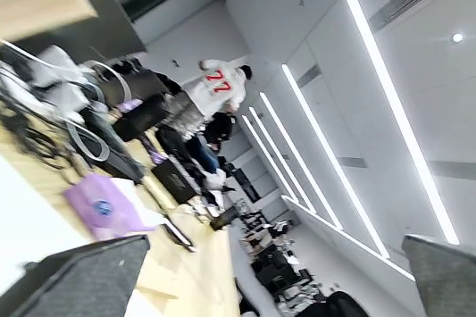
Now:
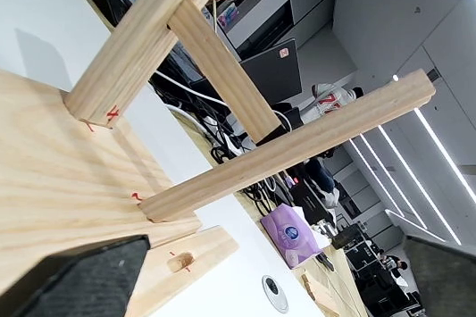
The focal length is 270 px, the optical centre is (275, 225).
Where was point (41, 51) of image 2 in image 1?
out of view
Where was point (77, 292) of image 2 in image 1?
on the gripper
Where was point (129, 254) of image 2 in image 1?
on the gripper
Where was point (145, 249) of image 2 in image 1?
on the gripper
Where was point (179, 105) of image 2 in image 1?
out of view
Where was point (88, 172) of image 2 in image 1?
out of view
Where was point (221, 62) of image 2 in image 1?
out of view
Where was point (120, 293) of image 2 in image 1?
on the gripper
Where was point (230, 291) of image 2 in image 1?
out of view
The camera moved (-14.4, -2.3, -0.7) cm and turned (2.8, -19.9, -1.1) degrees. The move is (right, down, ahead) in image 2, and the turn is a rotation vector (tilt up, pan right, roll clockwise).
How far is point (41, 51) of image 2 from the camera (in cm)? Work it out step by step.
Same point in image 1: out of view, so can't triangulate
Depth: about 25.1 cm
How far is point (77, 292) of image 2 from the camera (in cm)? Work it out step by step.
Same point in image 1: it moves with the camera, so can't triangulate
Depth: about 6.1 cm
